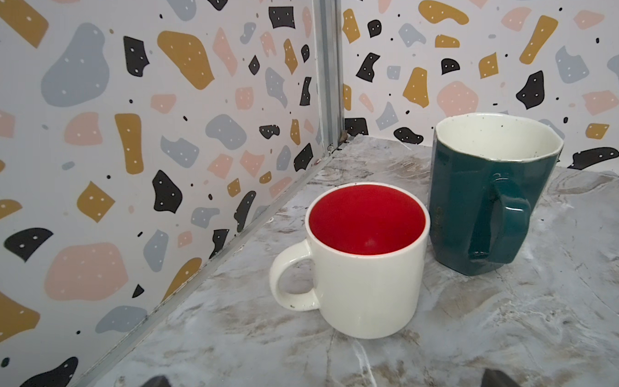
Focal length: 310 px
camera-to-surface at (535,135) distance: 9 inches.
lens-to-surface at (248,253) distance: 12 inches.
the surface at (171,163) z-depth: 13 inches.
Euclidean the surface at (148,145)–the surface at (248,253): 5 inches.
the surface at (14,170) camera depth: 9 inches.
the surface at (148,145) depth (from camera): 12 inches.
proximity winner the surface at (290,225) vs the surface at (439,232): The surface at (439,232).
